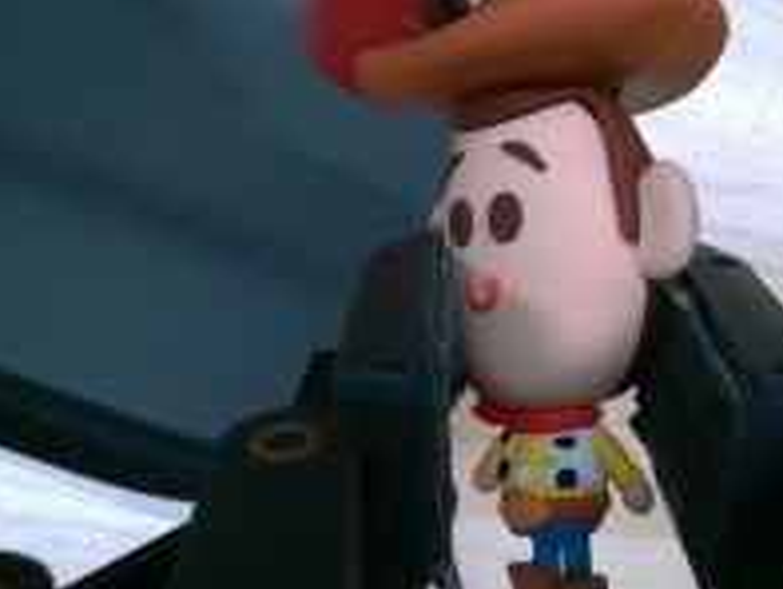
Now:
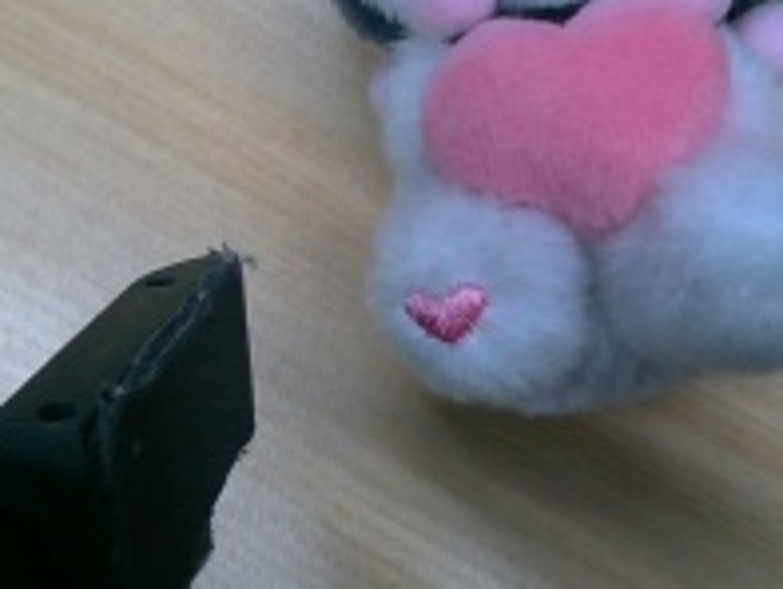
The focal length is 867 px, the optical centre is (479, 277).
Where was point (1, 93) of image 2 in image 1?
out of view
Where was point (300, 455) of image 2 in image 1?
out of view
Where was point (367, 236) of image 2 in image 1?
out of view
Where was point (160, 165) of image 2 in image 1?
out of view
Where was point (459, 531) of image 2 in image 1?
out of view
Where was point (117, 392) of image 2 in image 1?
on the gripper
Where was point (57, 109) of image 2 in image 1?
out of view
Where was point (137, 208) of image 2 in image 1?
out of view
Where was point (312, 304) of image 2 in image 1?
out of view
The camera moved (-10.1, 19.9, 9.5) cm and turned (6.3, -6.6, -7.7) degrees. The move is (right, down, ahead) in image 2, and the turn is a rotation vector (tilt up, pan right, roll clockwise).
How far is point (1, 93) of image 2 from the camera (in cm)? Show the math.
In image 1: out of view, so can't triangulate
Depth by eye: about 14.0 cm
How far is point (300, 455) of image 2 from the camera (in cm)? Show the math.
In image 1: out of view, so can't triangulate
Depth by eye: about 13.1 cm
